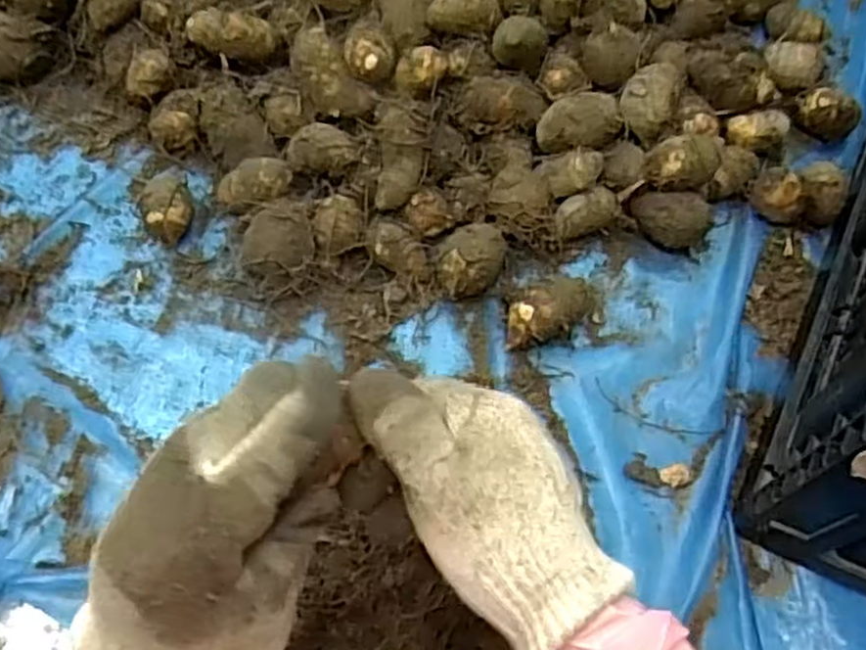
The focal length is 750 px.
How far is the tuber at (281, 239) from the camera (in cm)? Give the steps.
Edges: (240, 245), (314, 245)
Actual size ≈ 4.9 cm
Size in pixels = 314 - 240 = 74 px
Distance from the camera = focal length · actual size / size in pixels = 750 · 4.9 / 74 = 49.7 cm
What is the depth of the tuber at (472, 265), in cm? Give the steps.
Edges: (471, 223), (471, 297)
Actual size ≈ 4.9 cm
Size in pixels = 297 - 223 = 74 px
Distance from the camera = focal length · actual size / size in pixels = 750 · 4.9 / 74 = 49.7 cm
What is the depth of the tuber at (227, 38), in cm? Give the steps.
Edges: (186, 21), (278, 47)
Actual size ≈ 6.5 cm
Size in pixels = √((278 - 186)² + (47 - 21)²) = 96 px
Distance from the camera = focal length · actual size / size in pixels = 750 · 6.5 / 96 = 50.8 cm
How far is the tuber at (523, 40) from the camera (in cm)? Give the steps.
Edges: (491, 43), (549, 43)
Actual size ≈ 3.9 cm
Size in pixels = 549 - 491 = 58 px
Distance from the camera = focal length · actual size / size in pixels = 750 · 3.9 / 58 = 50.4 cm
